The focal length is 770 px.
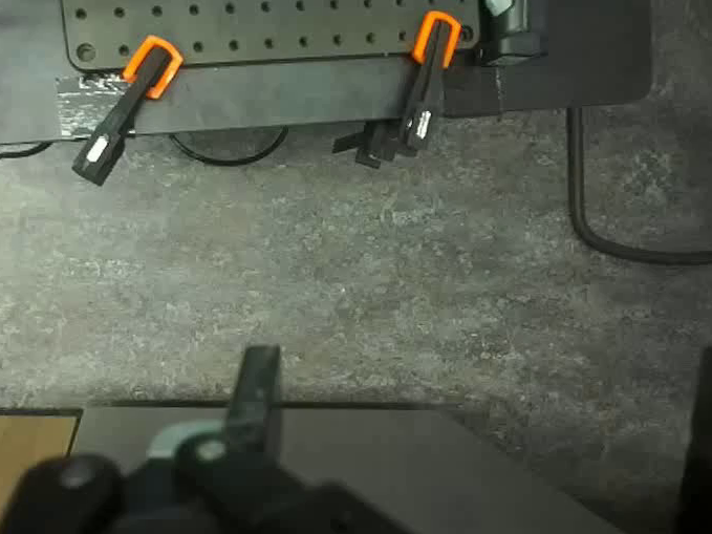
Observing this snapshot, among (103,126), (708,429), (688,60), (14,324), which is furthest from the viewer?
(688,60)

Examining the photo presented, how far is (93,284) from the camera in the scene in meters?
1.277

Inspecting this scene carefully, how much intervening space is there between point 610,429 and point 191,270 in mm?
919

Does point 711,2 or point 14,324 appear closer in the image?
point 14,324

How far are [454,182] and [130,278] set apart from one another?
612mm

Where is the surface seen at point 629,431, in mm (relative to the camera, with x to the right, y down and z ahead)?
(568, 343, 1614)

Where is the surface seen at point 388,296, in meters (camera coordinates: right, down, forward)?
(0.059, 0.055, 1.428)

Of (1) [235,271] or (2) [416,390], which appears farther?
(2) [416,390]

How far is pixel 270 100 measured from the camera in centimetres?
57.4

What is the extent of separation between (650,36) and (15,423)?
0.980 metres

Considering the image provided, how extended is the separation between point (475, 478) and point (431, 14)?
638 mm

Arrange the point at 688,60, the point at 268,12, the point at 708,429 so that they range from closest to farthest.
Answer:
the point at 708,429, the point at 268,12, the point at 688,60

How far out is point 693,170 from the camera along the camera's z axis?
1.595m

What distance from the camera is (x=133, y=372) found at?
4.299 ft

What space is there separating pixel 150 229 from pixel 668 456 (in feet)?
3.829

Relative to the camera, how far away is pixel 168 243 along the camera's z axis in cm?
130.4

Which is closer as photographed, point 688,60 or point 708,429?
point 708,429

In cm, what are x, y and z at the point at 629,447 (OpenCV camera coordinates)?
(57.0, 37.7, 161.8)

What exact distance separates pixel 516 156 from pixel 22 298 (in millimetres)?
921

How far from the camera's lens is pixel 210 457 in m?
0.112

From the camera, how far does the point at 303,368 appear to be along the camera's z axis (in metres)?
1.396

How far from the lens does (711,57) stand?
1583 millimetres

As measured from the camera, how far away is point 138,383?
131.5 centimetres
